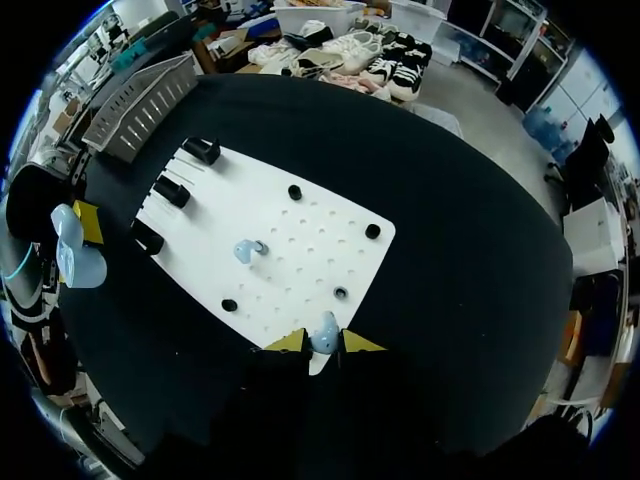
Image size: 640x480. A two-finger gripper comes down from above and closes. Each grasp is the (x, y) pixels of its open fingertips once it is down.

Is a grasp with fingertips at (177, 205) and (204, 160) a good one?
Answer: No

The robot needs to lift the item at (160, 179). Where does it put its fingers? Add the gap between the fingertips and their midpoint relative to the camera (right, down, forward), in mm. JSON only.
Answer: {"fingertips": [[167, 210], [186, 179]], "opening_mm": 43, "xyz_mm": [-171, -65, 195]}

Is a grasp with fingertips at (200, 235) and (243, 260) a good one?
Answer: No

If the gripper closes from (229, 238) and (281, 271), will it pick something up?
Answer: Yes

